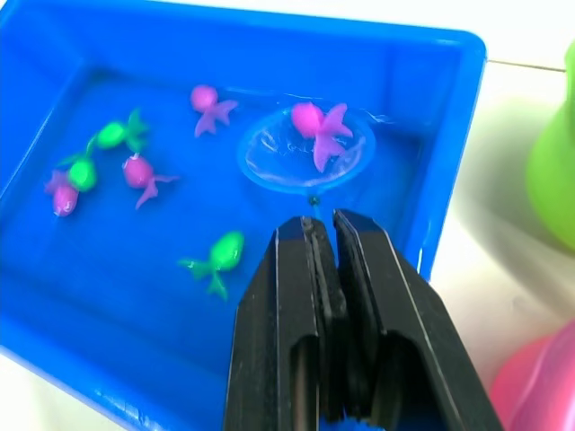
Compute the depth of the pink fish located at (316,125) in camera coordinates. (Unit: centimetres) Roughly is fine. Answer in JSON. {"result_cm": 20}
distance from the surface at (101,252) to the surface at (328,279)? (Unit: centimetres) Roughly is fine. Answer in JSON. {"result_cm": 19}
Which of the surface at (328,279) or the surface at (138,196) is the shorter distance from the camera? Answer in JSON. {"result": "surface at (328,279)"}
